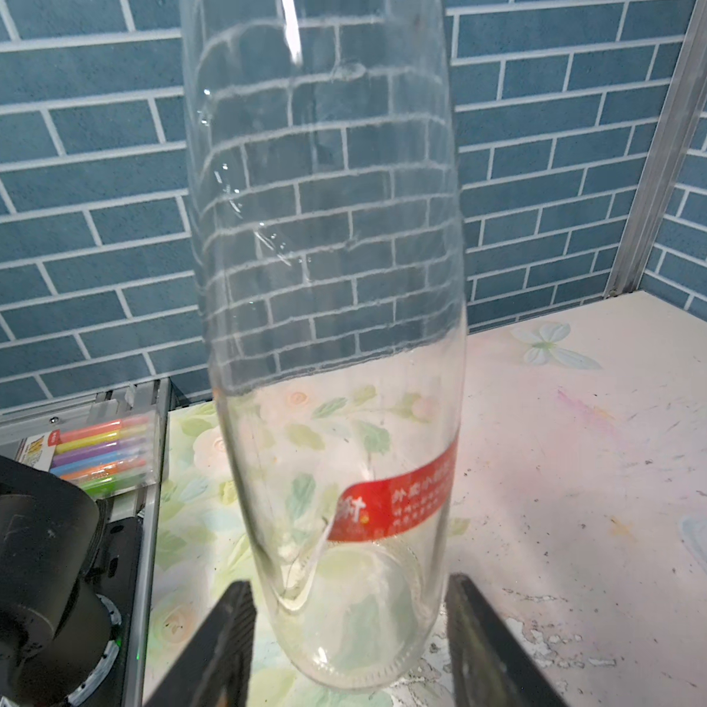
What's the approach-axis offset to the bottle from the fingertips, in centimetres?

2.0 cm

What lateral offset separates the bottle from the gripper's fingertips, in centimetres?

Left 0.4 cm

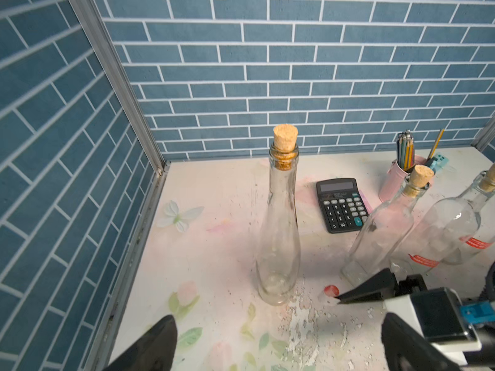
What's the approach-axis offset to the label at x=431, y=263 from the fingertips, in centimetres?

22.9 cm

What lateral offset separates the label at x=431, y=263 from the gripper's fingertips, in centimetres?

Right 28.2 cm

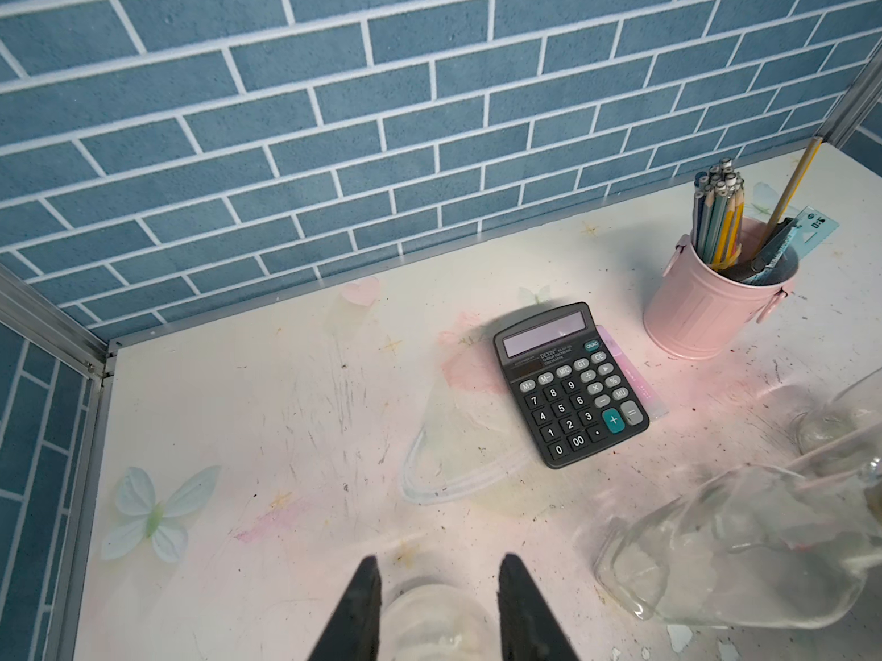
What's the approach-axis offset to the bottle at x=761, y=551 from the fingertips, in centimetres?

4.6 cm

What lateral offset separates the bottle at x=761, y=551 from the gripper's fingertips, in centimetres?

Right 13.8 cm

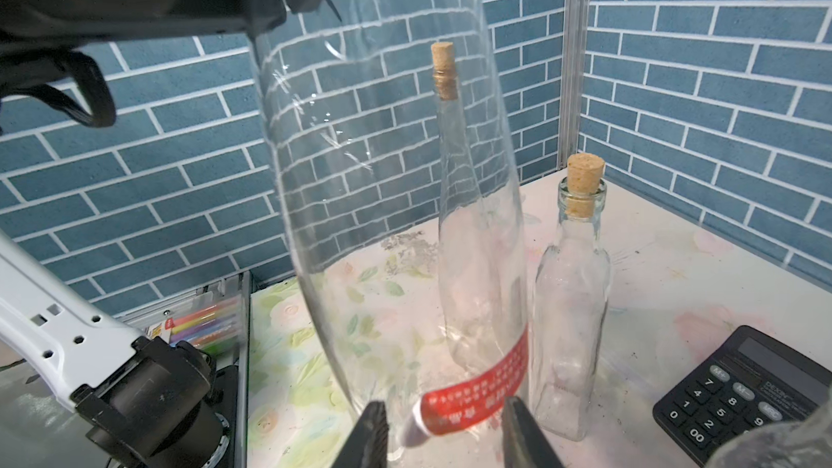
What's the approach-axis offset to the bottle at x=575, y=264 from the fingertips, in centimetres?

15.1 cm

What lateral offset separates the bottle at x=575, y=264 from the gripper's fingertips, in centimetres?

Right 10.2 cm

